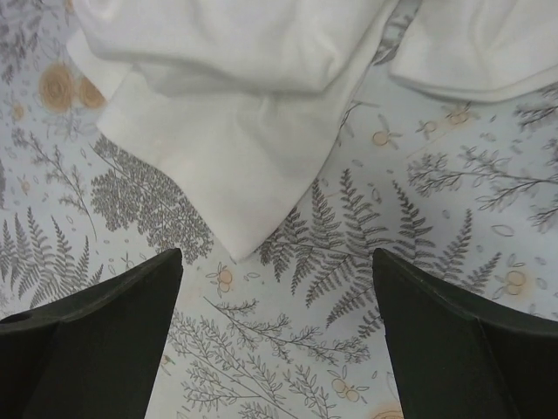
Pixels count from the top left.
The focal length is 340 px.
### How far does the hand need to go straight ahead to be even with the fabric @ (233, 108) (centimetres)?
11.9 cm

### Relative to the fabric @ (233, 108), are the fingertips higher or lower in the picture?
lower

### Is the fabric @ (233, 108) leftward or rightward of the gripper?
left

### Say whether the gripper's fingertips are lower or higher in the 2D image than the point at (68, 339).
higher

